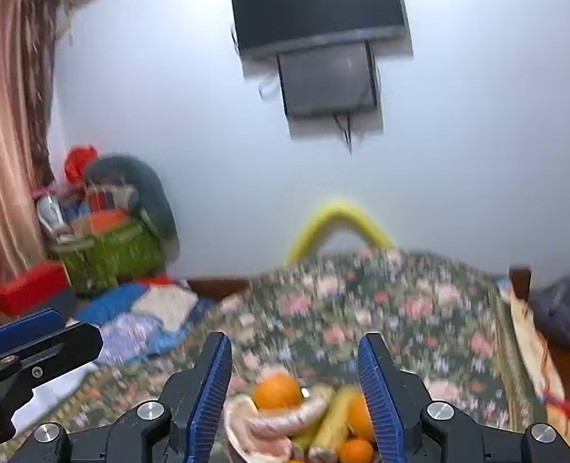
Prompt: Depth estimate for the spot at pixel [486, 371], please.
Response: about 45 centimetres

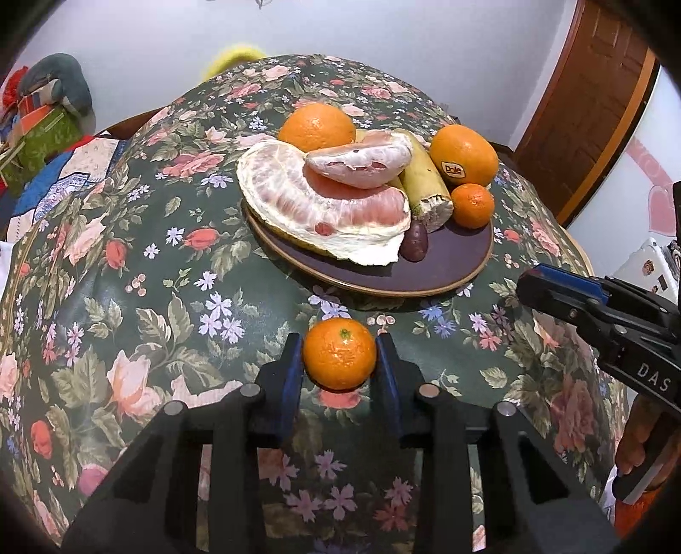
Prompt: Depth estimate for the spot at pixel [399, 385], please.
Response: about 8 centimetres

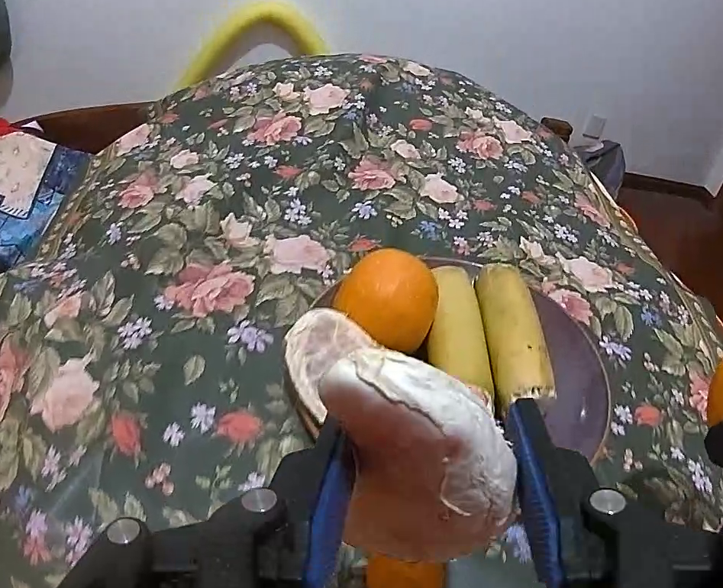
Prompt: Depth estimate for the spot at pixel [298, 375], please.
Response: about 23 centimetres

